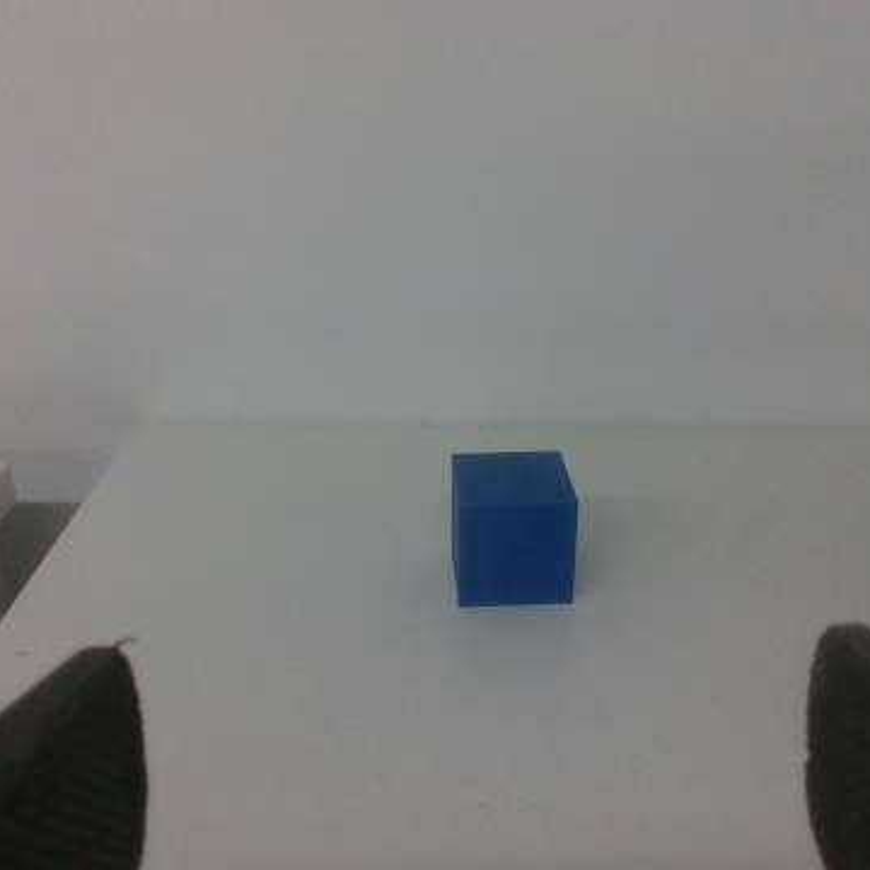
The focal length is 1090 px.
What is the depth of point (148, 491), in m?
0.562
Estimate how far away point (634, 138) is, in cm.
56.5
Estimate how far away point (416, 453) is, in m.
0.601
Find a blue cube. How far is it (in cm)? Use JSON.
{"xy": [513, 491], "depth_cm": 44.9}
